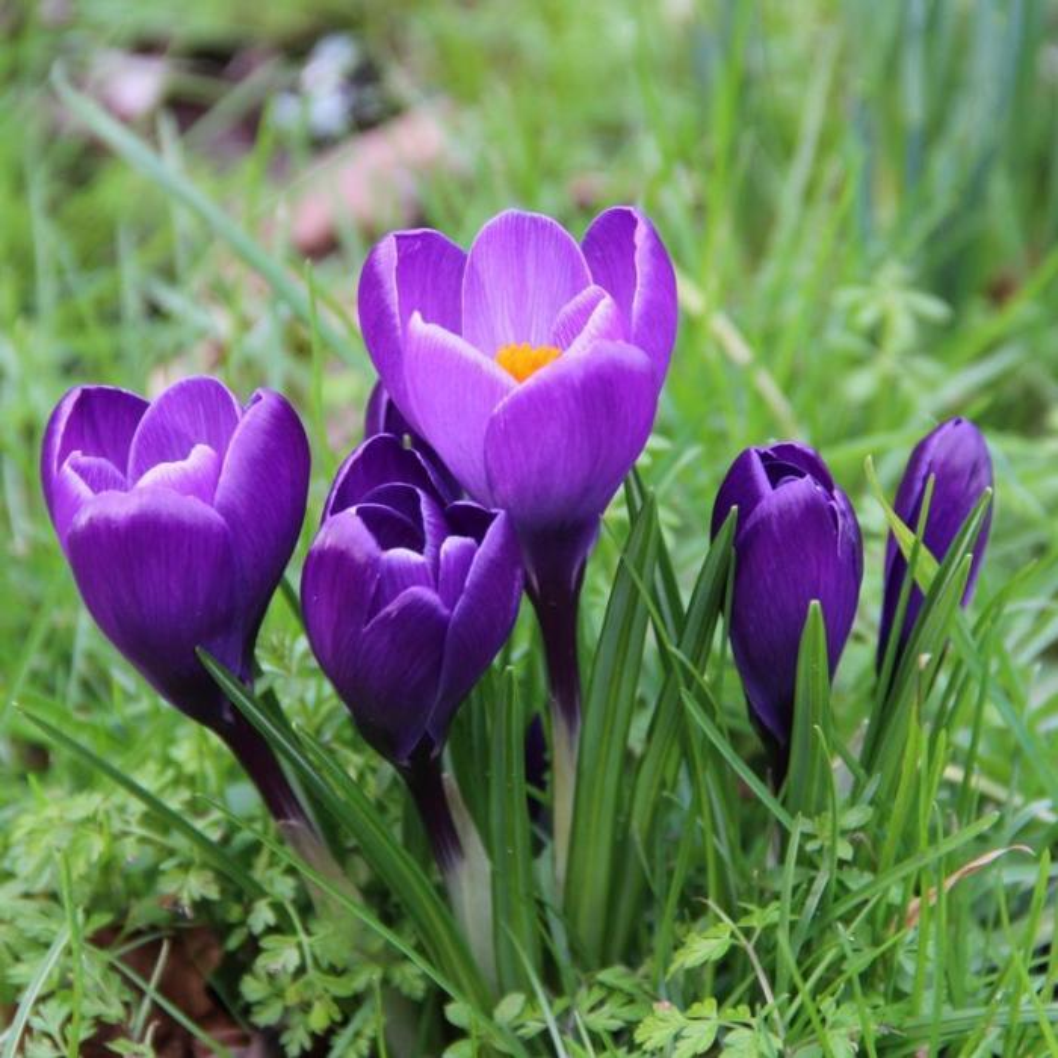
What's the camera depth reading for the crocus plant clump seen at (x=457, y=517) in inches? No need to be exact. 15
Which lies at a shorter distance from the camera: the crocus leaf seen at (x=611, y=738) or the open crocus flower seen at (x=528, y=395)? open crocus flower
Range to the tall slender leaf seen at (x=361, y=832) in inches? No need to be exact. 16
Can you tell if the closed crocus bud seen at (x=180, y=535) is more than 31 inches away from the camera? no
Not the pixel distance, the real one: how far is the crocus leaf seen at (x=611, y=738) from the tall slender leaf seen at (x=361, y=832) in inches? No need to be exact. 2
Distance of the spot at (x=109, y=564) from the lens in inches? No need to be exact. 14
